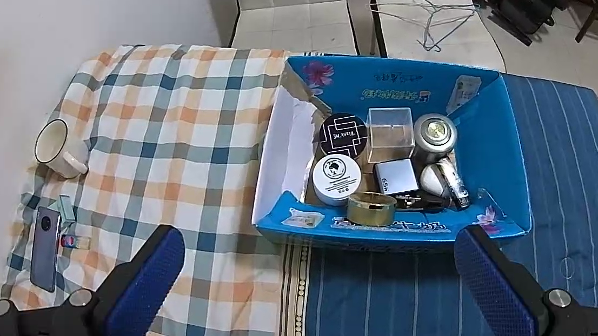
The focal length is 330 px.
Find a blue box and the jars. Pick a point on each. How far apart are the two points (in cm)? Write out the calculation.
Blue box: pixel (505, 141), depth ≈ 41.8 cm
Jars: pixel (337, 179), depth ≈ 45.7 cm
Gap in the image plane ≈ 24.5 cm
Depth gap = 45.7 − 41.8 = 3.9 cm
Total distance = √(gap in the image plane² + depth gap²) = √(24.5² + 3.9²) = 24.8 cm
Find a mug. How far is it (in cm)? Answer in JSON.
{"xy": [59, 149], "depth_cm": 48.8}
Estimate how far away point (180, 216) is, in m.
0.48
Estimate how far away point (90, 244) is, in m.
0.45
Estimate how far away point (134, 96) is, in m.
0.59
